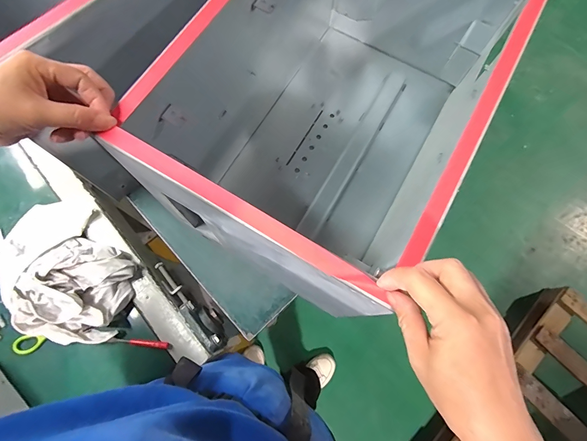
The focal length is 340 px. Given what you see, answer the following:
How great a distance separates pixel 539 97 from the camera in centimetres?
155.7

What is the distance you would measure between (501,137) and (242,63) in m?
1.471

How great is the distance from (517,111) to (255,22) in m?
1.542

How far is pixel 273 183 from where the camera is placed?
637mm

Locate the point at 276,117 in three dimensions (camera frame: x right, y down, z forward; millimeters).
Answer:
(-33, -203, 661)

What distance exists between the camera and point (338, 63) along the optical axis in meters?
0.721

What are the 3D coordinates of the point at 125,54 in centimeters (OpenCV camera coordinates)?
(-21.2, -20.9, 42.4)

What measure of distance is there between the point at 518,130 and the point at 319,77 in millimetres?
1272

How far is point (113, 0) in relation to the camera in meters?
0.356

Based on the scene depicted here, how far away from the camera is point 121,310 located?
0.538 metres

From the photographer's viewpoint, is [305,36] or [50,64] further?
[305,36]

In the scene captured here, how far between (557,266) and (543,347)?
1.213ft

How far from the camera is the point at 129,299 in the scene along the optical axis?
53.9 centimetres

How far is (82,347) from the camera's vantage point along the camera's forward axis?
1.732 feet

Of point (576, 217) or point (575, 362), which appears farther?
point (576, 217)

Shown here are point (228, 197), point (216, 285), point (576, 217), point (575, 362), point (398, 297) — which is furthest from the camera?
point (576, 217)

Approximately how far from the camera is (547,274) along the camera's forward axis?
4.408 feet

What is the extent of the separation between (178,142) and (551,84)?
6.088ft

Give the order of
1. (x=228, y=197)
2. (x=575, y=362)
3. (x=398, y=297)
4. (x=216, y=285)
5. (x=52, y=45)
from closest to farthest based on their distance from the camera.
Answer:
(x=398, y=297), (x=228, y=197), (x=52, y=45), (x=216, y=285), (x=575, y=362)

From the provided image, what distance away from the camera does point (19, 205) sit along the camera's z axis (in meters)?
0.587

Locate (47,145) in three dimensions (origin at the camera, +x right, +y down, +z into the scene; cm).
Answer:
(-30.5, -9.2, 41.6)

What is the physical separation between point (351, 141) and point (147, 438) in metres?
0.547

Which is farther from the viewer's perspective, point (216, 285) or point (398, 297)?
point (216, 285)
